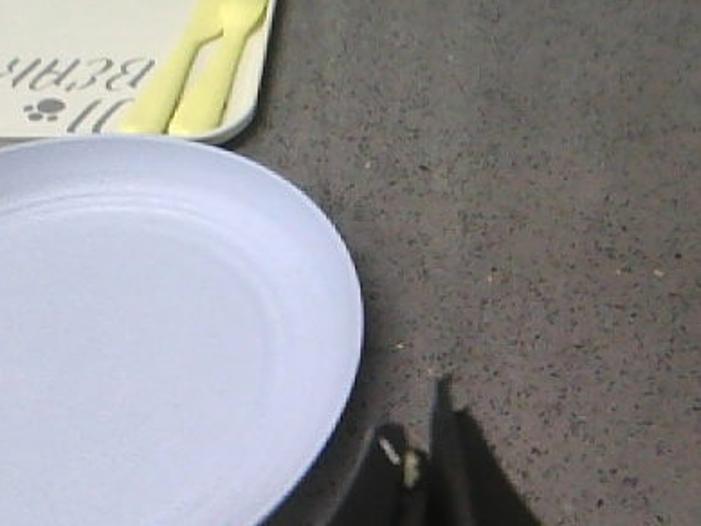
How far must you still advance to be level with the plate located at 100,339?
The along-axis distance from the fingertips to the plate located at 100,339 works out to 21.7 cm.
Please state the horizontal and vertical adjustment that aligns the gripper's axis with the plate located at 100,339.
The alignment correction needed for the plate located at 100,339 in gripper coordinates is 12.7 cm to the left and 8.7 cm down.
